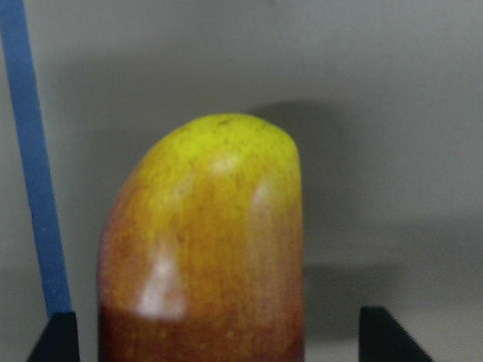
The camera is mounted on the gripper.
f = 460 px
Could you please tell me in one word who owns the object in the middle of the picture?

Unknown

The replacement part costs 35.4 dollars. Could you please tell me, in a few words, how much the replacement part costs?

35.4 dollars

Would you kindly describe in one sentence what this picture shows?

A yellow and reddish-orange mango-like fruit sits on a grey surface with a blue stripe on the left, with dark gripper tips at the bottom edge.

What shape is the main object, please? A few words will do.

Rounded, tapering toward the top

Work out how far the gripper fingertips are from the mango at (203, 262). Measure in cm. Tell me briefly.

The straight-line distance between the gripper tips and the mango at (203, 262) is 5.3 centimetres.

